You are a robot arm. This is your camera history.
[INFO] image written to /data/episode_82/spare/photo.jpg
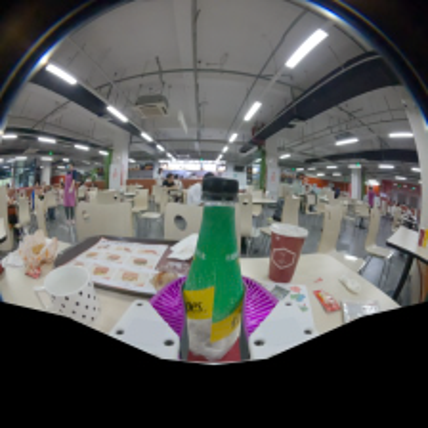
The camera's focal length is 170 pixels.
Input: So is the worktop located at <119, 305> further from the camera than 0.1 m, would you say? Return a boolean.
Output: True
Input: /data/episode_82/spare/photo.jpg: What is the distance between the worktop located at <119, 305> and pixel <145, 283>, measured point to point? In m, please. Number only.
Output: 0.08
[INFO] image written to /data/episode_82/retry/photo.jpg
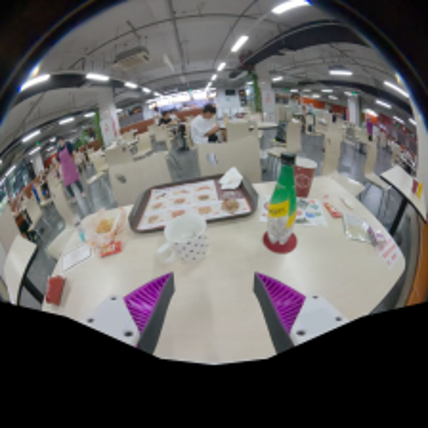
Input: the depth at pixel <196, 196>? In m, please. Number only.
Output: 0.60
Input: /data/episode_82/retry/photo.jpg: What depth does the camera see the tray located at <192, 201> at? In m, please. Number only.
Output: 0.57
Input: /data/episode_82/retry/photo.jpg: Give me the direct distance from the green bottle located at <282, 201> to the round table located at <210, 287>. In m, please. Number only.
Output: 0.22
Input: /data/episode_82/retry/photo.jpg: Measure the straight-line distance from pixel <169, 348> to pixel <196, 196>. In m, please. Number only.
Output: 0.49
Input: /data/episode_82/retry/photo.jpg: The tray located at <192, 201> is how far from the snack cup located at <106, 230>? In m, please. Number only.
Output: 0.31
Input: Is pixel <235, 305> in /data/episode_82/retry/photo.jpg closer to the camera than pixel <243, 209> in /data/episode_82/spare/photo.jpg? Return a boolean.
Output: True
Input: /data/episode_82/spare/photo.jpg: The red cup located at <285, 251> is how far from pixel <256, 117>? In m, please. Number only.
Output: 5.92
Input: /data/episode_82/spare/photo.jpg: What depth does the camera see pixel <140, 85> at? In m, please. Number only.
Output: 2.94
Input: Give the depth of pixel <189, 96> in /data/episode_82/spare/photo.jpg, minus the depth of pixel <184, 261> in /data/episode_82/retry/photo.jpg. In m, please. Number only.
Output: 3.44
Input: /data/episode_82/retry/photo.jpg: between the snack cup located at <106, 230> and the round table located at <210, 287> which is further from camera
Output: snack cup
